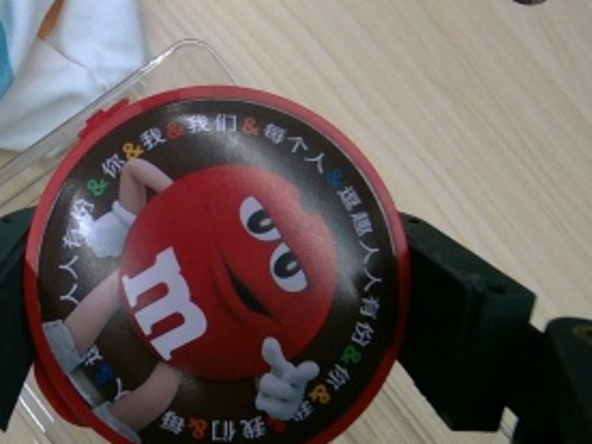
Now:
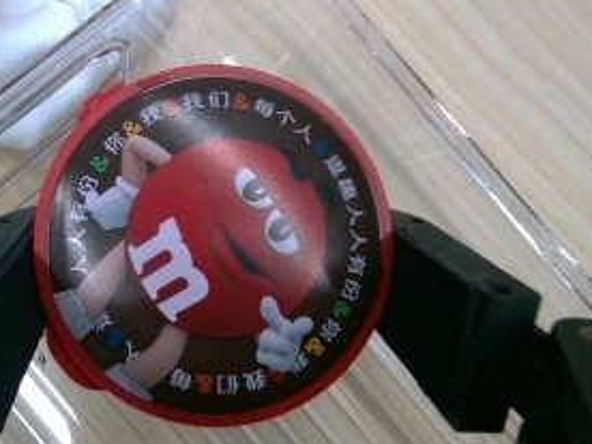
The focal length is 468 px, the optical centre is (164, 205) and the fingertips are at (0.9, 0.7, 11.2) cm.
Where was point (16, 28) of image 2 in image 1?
[49, 80]
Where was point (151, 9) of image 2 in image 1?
[146, 81]
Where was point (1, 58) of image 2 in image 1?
[38, 98]
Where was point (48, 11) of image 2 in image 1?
[70, 70]
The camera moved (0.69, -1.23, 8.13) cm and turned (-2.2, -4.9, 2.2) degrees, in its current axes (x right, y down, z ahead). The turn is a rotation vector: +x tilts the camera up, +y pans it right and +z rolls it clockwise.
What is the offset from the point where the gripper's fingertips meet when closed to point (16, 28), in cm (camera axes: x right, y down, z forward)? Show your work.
Match in image 1: (49, 80)
Lens distortion: small
With the camera's turn undone = (49, 80) rotated by (2.2, 4.9, -2.2) degrees = (85, 67)
Disparity in x = 85 - 16 = 69 px
Pixels from centre = 85 - 164 = -79 px
Depth = (focal length · move right - pixels from centre · move ahead) / disparity = (468 · 0.69 - (-79) · 8.13) / 69 = (322.92 - (-642.27)) / 69 = 965.19 / 69 = 14.0 cm
Right of the camera = (x - centre x) · depth / focal length = (16 - 164) · 14.0 / 468 = -4.4 cm
Down from the camera = (y - centre y) · depth / focal length = (28 - 205) · 14.0 / 468 = -5.3 cm
Offset = (right, down, depth) - fingertips = (-4.4, -5.3, 14.0) - (0.9, 0.7, 11.2) = (-5.3, -6.0, 2.8) cm
Would the fingertips close on that exact spot? no
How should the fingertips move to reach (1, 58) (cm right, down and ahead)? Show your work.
Match in image 1: (38, 98)
Lens distortion: small
With the camera's turn undone = (38, 98) rotated by (2.2, 4.9, -2.2) degrees = (75, 85)
Disparity in x = 75 - 1 = 74 px
Pixels from centre = 75 - 164 = -89 px
Depth = (focal length · move right - pixels from centre · move ahead) / disparity = (468 · 0.69 - (-89) · 8.13) / 74 = (322.92 - (-723.57)) / 74 = 1046.49 / 74 = 14.1 cm
Right of the camera = (x - centre x) · depth / focal length = (1 - 164) · 14.1 / 468 = -4.9 cm
Down from the camera = (y - centre y) · depth / focal length = (58 - 205) · 14.1 / 468 = -4.4 cm
Offset = (right, down, depth) - fingertips = (-4.9, -4.4, 14.1) - (0.9, 0.7, 11.2) = (-5.8, -5.1, 2.9) cm
Would the fingertips close on that exact spot? no
